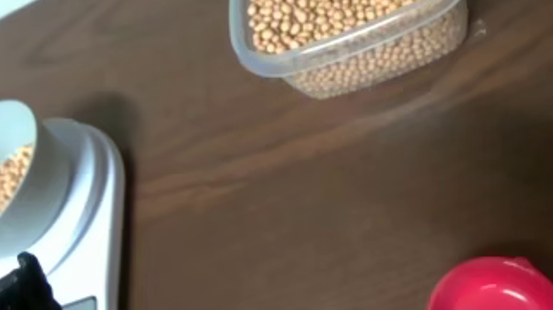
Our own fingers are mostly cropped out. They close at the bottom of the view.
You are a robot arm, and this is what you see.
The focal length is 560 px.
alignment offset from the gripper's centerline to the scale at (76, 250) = Left by 6.7 inches, down by 7.5 inches
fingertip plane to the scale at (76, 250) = 9.4 inches
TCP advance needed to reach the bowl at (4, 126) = 12.2 inches
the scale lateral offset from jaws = Left by 6.7 inches
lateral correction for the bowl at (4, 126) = Left by 9.6 inches
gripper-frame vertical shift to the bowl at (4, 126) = Down by 5.1 inches
